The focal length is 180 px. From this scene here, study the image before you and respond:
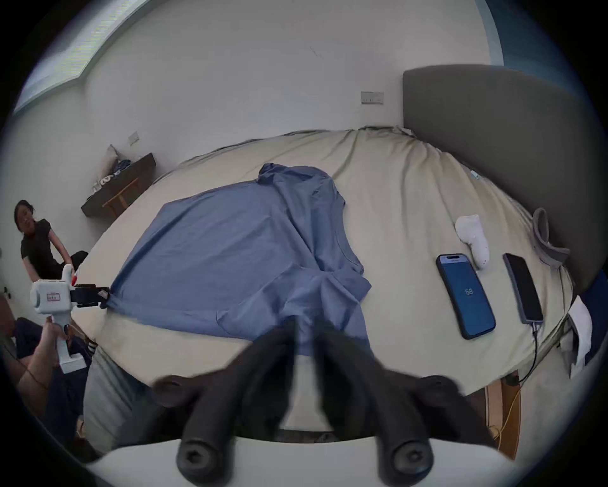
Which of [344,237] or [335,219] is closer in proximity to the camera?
[344,237]

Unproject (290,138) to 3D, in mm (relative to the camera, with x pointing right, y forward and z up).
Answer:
(-88, 1062, 695)

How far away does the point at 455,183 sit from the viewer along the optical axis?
1.392ft

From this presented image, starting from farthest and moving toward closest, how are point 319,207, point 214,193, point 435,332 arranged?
point 214,193 → point 319,207 → point 435,332

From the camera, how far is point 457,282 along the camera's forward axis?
0.683ft

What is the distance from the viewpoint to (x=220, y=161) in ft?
3.020

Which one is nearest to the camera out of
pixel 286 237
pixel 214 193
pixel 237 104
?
pixel 286 237

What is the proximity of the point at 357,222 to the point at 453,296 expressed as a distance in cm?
22.5

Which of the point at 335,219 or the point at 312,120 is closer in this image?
the point at 335,219

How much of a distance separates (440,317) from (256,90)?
60.40 inches

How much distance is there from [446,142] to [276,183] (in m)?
0.897

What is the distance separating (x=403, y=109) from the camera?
981mm

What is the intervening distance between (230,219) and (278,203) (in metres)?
0.129

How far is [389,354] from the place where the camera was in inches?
6.82

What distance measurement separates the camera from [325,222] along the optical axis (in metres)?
0.342

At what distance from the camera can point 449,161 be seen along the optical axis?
1.851 ft

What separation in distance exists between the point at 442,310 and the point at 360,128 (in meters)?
1.388

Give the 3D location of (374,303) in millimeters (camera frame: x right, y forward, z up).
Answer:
(97, 226, -81)

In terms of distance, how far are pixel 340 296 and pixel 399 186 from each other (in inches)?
15.04

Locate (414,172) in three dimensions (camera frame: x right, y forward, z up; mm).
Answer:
(365, 495, 238)

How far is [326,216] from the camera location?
0.352 metres

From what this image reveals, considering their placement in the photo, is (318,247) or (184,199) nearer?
(318,247)

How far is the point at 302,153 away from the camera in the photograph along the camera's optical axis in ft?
2.447
